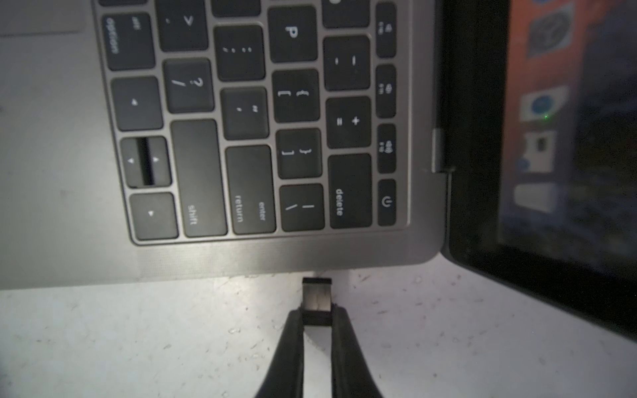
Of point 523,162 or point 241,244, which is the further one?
point 241,244

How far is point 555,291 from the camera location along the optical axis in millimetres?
61

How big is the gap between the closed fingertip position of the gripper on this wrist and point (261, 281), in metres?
0.03

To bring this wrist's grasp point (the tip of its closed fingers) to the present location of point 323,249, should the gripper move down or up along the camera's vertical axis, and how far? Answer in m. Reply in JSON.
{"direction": "up", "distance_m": 0.030}

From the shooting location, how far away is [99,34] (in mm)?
77

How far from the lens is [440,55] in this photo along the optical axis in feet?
0.26

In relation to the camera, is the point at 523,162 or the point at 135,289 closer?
the point at 523,162

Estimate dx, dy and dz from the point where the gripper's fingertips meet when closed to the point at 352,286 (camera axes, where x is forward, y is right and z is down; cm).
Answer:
(0.6, 1.7, -1.2)

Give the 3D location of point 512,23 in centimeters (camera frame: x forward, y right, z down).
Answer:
(6.5, 5.8, -4.7)

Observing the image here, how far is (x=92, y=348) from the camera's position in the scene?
10.2 cm

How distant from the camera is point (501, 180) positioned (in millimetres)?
71

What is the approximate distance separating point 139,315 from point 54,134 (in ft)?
0.25

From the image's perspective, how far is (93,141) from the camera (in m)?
0.08

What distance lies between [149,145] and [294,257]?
0.07 m

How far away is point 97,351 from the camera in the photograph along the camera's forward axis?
0.335 feet

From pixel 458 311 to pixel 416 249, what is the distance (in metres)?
0.04

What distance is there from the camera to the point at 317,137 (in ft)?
0.27

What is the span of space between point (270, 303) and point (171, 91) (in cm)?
8.9

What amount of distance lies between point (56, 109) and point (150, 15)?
0.154 feet

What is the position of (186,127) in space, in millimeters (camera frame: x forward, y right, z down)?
(82, -47, -23)

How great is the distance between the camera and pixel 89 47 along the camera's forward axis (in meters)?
0.08

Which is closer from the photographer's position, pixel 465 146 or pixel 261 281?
pixel 465 146

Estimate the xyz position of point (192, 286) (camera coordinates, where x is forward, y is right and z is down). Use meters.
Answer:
(0.100, -0.054, 0.039)

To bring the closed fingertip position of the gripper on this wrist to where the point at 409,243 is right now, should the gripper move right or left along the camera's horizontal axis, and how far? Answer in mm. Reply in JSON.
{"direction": "right", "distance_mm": 37}

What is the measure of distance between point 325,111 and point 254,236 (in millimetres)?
52
